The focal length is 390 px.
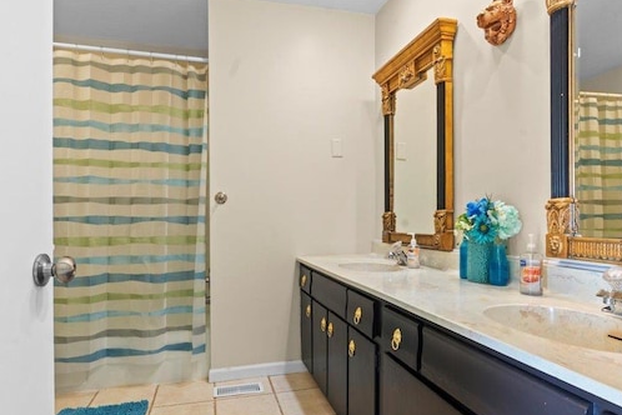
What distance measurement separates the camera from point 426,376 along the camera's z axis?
1.07 meters

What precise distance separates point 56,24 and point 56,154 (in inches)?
42.9

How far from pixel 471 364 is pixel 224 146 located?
1.99 metres

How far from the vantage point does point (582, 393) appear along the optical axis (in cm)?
62

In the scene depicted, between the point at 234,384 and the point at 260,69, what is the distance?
202 centimetres

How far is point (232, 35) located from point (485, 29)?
5.09 ft

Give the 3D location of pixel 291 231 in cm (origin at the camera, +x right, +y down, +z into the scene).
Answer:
(-13, 17, 259)

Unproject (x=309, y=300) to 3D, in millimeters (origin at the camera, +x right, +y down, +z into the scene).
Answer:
(-11, 560, 2314)

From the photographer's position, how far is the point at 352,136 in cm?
273

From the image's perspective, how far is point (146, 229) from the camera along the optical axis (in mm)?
2472

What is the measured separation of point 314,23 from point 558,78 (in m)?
1.79

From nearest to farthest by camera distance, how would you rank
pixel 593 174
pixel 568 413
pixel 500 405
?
pixel 568 413
pixel 500 405
pixel 593 174

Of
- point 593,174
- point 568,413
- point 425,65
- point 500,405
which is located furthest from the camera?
point 425,65

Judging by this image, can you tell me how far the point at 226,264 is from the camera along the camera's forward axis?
8.07 ft

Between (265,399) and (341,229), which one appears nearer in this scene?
(265,399)

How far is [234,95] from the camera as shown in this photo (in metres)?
2.50

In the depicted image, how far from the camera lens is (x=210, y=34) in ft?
8.11

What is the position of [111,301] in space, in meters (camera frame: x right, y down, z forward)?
(-1.25, 0.60, 2.42)

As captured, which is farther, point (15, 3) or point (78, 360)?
point (78, 360)

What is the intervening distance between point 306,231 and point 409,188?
746 mm

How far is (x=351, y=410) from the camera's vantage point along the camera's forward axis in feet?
5.38

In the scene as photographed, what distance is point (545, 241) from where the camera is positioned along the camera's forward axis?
1352 mm

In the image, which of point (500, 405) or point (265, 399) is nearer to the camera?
point (500, 405)
